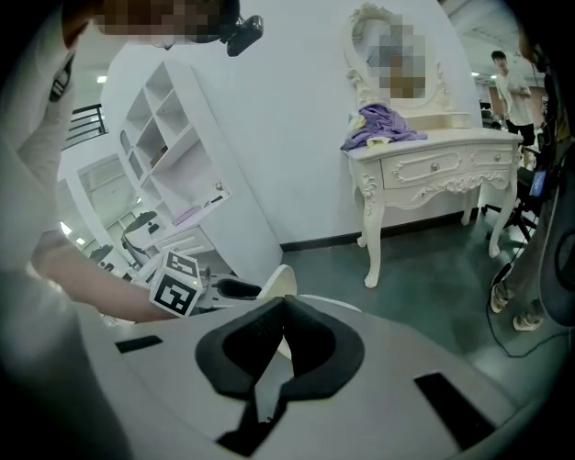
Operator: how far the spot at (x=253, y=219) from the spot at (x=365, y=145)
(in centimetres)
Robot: 85.1 centimetres.
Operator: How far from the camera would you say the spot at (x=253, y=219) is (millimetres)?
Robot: 1039 millimetres.
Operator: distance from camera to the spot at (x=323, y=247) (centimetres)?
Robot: 124.4 centimetres.
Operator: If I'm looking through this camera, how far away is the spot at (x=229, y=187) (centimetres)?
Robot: 84.4 centimetres.
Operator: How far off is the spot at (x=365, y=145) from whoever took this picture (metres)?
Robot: 0.483 metres.
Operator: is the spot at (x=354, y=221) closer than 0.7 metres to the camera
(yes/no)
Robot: No.
